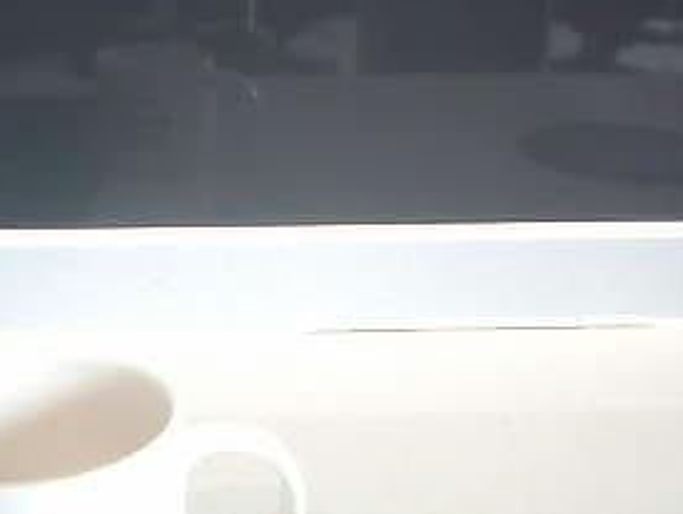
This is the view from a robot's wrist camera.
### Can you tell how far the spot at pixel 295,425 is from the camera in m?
0.511 m

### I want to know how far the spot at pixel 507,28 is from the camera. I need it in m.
0.578 m

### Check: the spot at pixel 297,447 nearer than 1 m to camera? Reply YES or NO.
YES

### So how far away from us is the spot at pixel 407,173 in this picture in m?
0.600 m

